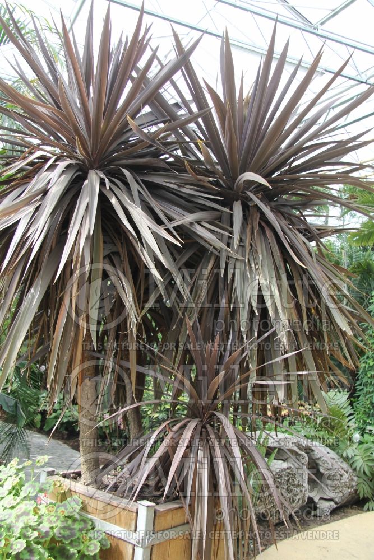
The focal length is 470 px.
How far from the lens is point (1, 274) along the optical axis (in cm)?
158

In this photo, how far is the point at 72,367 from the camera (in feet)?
5.42

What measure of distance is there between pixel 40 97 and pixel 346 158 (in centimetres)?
872

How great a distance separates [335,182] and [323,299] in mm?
516

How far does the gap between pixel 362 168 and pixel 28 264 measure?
144 centimetres

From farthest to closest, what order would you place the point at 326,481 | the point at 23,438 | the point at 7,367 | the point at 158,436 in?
1. the point at 326,481
2. the point at 23,438
3. the point at 158,436
4. the point at 7,367

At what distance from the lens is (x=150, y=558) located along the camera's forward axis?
5.02ft

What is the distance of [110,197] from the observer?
5.27ft

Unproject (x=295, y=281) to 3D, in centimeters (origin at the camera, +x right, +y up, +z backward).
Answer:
(43, -1, -186)

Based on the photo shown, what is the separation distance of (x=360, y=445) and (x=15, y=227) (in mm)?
3536

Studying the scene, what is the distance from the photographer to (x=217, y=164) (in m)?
2.05

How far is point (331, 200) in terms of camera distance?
2053 millimetres

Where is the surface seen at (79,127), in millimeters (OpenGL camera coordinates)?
(-371, 525, -1620)

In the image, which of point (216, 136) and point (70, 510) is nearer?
point (70, 510)

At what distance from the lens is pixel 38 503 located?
1.68m

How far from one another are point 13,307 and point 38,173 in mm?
821

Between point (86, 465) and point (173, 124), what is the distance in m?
1.37

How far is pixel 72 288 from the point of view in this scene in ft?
5.05

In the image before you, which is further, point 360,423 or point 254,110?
point 360,423

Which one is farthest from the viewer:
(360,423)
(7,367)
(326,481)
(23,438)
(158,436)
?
(360,423)

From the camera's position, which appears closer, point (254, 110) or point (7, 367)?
point (7, 367)

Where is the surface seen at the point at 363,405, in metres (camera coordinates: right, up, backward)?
(1.71, -1.22, -4.55)

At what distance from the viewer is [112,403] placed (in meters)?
2.12
